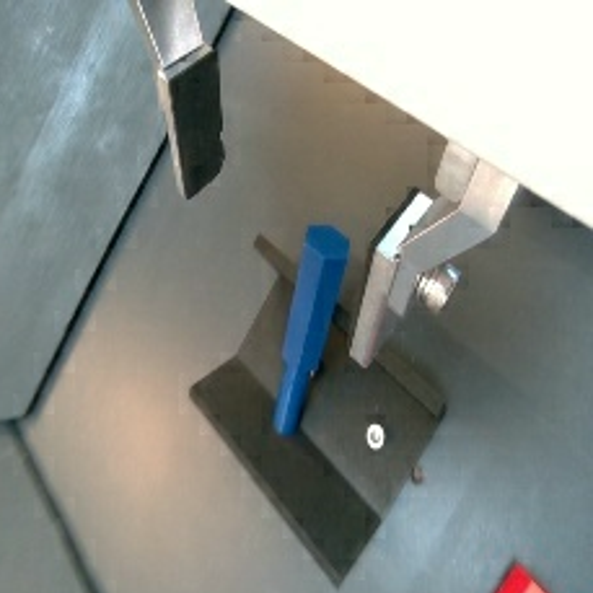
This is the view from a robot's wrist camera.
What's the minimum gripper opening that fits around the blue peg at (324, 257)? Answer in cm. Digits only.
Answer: 1.9
